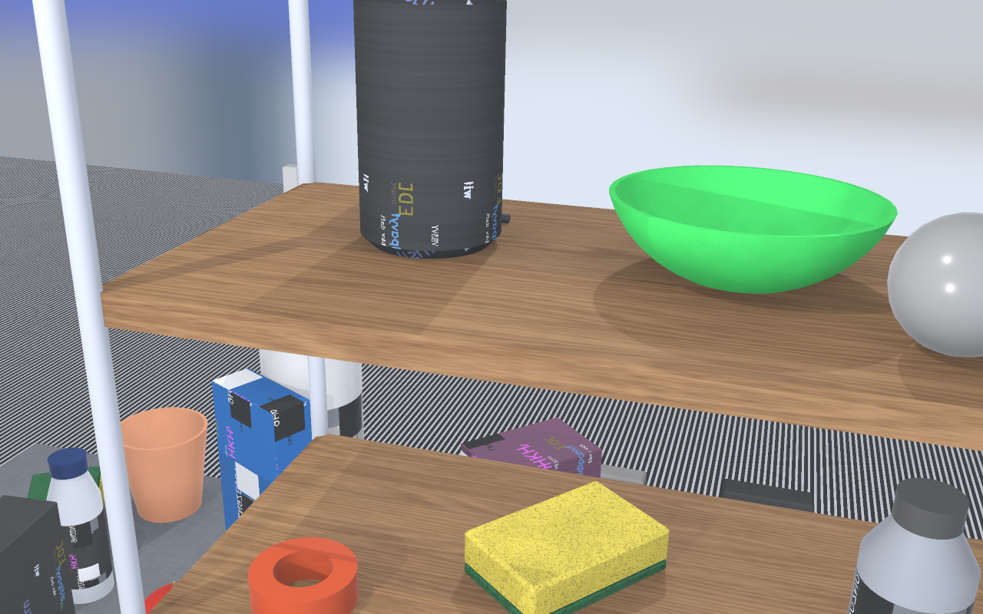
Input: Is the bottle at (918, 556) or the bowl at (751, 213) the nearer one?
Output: The bottle
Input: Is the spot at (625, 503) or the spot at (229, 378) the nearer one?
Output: The spot at (625, 503)
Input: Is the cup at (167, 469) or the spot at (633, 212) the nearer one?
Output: The spot at (633, 212)
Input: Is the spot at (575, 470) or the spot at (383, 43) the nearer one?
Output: The spot at (383, 43)
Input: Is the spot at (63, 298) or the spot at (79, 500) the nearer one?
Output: The spot at (79, 500)
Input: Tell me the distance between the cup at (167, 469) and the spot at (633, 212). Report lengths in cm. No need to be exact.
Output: 63 cm
